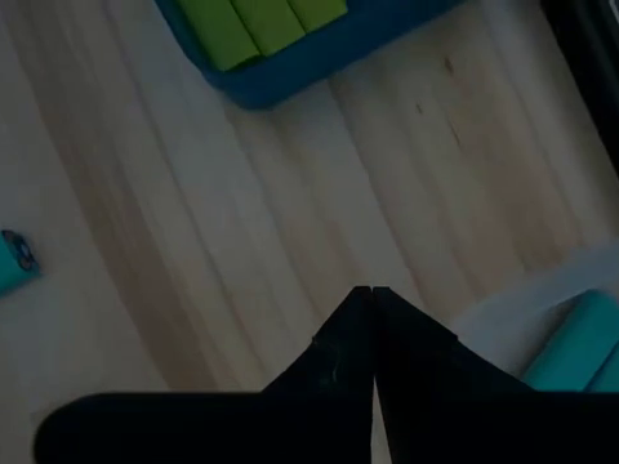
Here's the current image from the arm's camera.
Depth of the spot at pixel column 61, row 18 from the viewer?
22.8 cm
Depth of the spot at pixel column 205, row 135 from the viewer?
22.6 cm
Depth of the spot at pixel column 534, row 299 from the viewer?
21.7 cm
Depth of the spot at pixel column 556, row 107 from the viewer?
22.6 cm
Depth of the spot at pixel column 316, row 99 from the viewer?
22.7 cm
